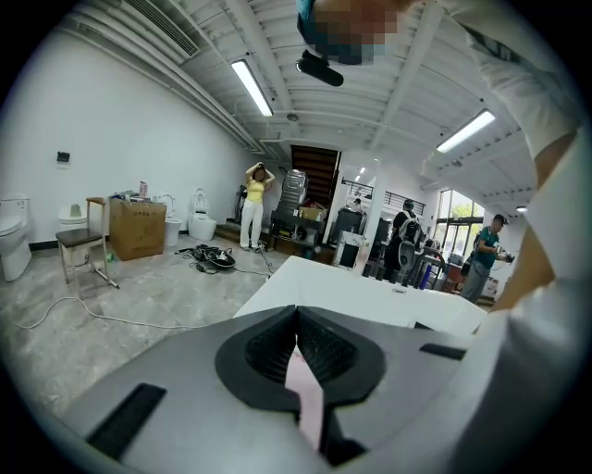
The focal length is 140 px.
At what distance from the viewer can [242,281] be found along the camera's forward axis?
1.52m

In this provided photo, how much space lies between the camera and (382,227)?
2.96 m

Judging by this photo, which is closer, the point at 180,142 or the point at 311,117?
the point at 180,142

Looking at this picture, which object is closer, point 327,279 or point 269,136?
point 327,279

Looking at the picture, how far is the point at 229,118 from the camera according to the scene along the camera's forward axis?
7.241 ft

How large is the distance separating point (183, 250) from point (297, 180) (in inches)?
112.57

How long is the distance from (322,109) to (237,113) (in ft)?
6.14

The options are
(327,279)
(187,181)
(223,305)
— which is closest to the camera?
(327,279)

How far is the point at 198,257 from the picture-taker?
5.383 ft

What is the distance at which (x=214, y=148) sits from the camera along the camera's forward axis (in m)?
2.62

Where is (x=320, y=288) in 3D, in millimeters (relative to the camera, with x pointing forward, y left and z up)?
(777, -153, -309)

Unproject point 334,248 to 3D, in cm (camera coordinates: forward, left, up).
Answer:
(324.4, -95.5, -31.0)

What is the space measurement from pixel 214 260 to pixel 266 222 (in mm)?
2169

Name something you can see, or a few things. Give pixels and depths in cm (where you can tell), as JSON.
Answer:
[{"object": "dark staircase", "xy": [314, 172], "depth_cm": 403.7}, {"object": "chair", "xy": [84, 245]}, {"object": "toilet", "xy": [12, 240]}]

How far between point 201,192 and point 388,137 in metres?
4.15

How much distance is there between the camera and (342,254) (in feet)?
8.34

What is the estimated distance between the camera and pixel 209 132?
2.32m

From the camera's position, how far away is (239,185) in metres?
3.96
